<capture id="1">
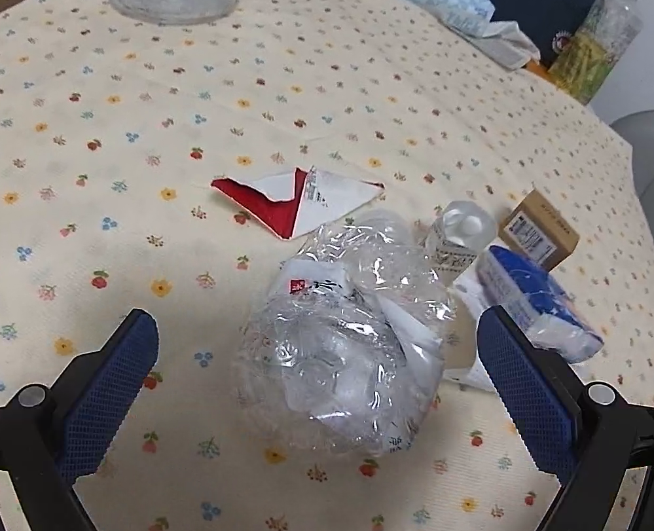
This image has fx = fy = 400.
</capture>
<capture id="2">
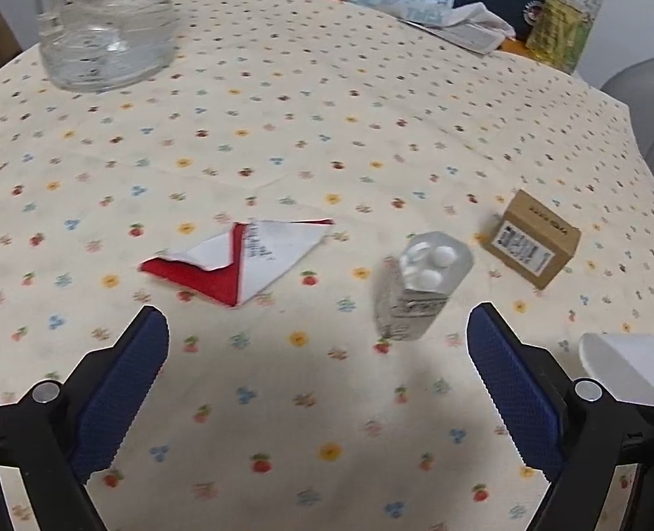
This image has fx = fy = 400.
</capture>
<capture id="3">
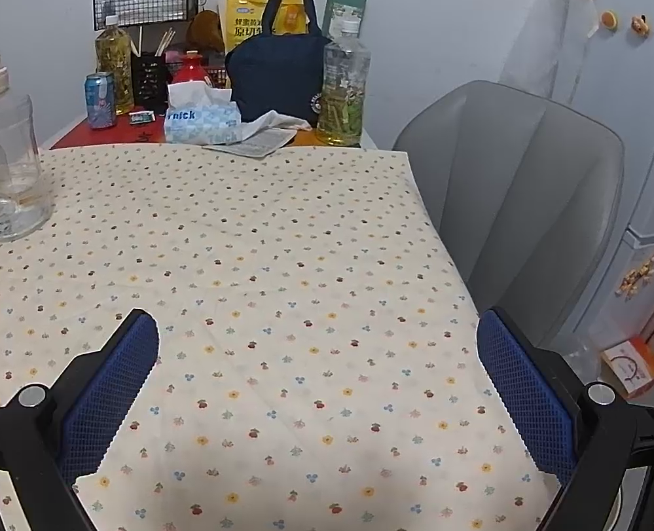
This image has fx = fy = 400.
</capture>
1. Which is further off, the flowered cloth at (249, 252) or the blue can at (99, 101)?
blue can
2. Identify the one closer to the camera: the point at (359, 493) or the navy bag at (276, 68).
point at (359, 493)
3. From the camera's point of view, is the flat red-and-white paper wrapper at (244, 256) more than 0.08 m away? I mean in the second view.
yes
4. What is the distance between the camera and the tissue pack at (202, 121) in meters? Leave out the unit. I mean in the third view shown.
0.642
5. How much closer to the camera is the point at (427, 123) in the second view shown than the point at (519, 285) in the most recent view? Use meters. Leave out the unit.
0.379
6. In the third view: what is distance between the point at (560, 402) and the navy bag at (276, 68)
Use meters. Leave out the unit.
0.767
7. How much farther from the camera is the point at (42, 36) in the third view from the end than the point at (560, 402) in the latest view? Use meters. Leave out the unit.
0.130
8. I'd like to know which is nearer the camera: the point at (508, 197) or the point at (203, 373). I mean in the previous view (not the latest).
point at (203, 373)
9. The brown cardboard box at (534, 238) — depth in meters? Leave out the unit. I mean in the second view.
0.194
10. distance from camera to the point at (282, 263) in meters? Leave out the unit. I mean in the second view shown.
0.189
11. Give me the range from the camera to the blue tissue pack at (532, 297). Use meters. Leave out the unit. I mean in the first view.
0.169
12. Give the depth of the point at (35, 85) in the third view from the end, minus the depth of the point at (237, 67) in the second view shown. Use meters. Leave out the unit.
-0.116
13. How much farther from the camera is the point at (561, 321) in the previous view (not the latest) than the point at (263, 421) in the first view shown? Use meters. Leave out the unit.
0.056
